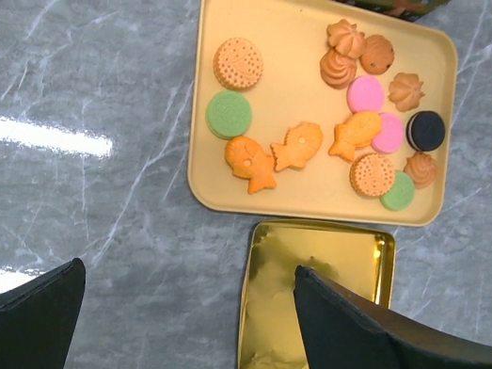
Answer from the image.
Input: With pixel x growing to the right, is the gripper's x-coordinate smaller or larger than the pink disc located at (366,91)'s in the camera image?
Output: smaller
Input: If someone looks at a mirrored copy of this photo, which side, left or right, should they search for the pink disc?
Output: left
Input: In image coordinates where y increases downward, which object has the bigger y value: the black cookie located at (426,131) or the tan cookie located at (238,58)?
Output: the black cookie
Input: Which is horizontally closer to the image's right edge, the black cookie located at (426,131) or the tan cookie located at (238,58)?
Output: the black cookie
